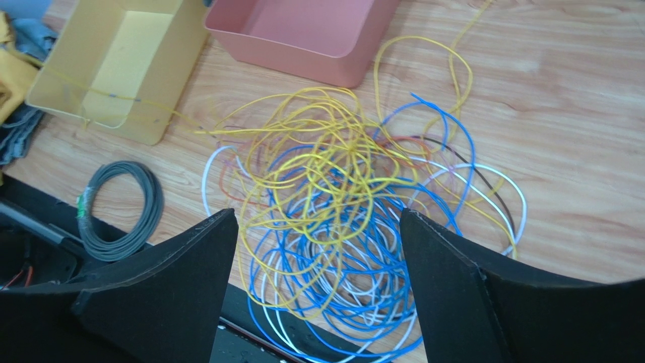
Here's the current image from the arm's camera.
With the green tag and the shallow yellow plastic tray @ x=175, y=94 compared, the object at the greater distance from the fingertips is the green tag.
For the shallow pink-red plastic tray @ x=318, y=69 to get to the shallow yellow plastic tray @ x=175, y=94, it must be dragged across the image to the left.
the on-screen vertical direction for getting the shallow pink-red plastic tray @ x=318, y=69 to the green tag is down
